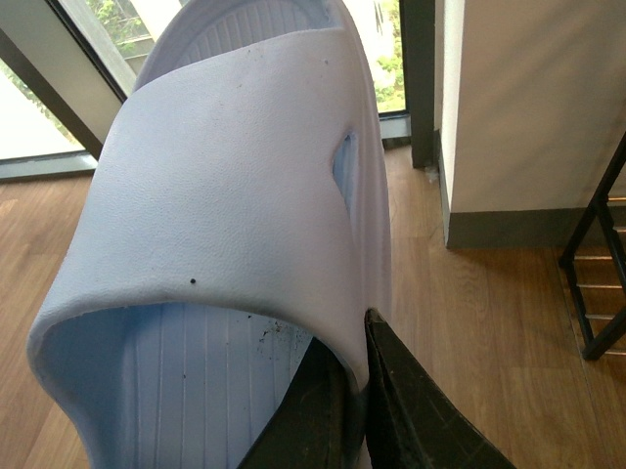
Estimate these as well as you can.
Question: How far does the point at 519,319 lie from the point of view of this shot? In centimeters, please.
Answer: 63 centimetres or so.

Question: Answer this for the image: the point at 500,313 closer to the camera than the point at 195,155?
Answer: no

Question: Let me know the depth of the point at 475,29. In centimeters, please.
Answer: Maybe 45 centimetres.

